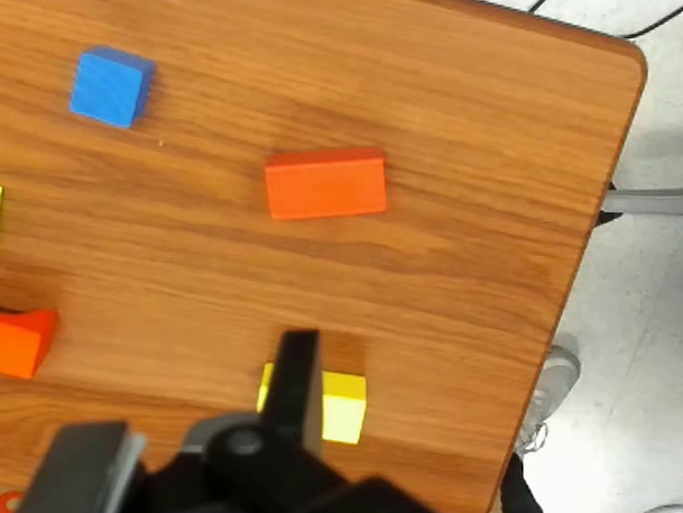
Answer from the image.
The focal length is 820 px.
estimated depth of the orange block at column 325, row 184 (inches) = 16
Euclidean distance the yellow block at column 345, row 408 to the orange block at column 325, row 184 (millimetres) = 131
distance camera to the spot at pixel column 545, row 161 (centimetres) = 44
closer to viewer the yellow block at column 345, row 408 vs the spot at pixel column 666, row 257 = yellow block at column 345, row 408
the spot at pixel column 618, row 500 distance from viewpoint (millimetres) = 1397
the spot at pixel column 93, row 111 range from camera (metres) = 0.41
